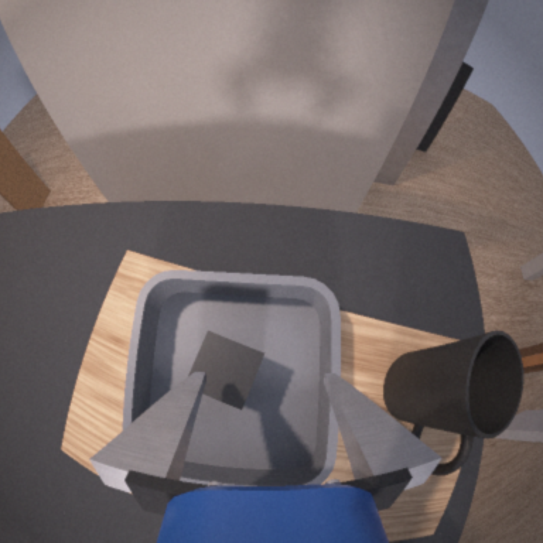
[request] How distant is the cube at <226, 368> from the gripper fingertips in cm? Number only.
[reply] 3.5
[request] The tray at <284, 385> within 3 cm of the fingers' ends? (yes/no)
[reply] no
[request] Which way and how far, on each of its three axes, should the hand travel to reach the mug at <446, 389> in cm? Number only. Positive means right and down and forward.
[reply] (11.5, 0.5, -2.8)
